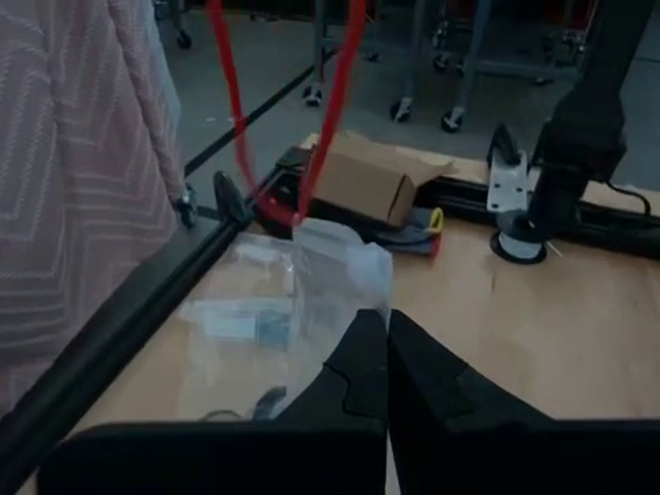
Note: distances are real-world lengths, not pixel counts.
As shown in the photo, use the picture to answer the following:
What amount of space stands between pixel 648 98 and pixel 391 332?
390.3cm

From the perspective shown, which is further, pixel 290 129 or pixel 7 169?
pixel 290 129

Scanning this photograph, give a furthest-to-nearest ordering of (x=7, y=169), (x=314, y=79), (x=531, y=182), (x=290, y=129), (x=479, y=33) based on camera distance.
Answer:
(x=314, y=79)
(x=290, y=129)
(x=479, y=33)
(x=7, y=169)
(x=531, y=182)

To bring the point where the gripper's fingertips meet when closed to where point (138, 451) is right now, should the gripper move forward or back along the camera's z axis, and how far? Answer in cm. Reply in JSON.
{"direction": "back", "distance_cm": 7.3}

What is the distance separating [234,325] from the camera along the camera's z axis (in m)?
0.410

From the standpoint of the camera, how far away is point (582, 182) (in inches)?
19.58

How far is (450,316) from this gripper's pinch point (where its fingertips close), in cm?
35.2

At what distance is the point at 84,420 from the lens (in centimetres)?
34.9

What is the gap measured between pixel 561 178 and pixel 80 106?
1047 millimetres

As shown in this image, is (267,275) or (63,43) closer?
(267,275)

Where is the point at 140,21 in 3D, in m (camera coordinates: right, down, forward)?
(-0.482, -0.577, 1.149)

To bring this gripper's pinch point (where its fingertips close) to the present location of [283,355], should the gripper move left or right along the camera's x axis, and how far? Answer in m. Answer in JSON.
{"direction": "left", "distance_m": 0.054}

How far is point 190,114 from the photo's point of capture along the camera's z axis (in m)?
2.674

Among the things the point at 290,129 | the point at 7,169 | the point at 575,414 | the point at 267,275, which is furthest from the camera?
the point at 290,129

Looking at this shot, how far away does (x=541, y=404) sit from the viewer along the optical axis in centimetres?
36.3

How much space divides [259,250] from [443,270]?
0.210 meters

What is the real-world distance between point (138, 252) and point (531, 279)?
1122mm

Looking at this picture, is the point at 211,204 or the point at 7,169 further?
the point at 211,204

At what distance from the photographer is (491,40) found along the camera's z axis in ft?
8.899

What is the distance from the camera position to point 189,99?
2871 mm

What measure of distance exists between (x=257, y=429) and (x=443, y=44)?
3.782m

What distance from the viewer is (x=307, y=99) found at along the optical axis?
2.845 m

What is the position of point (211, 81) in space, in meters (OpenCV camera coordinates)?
(-0.827, -1.154, 3.132)

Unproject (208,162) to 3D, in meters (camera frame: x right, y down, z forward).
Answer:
(-0.598, -0.416, 2.218)

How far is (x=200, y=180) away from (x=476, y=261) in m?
1.781

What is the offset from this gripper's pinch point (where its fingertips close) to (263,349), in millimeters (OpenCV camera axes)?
(-73, 71, 287)

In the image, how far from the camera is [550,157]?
48.0 cm
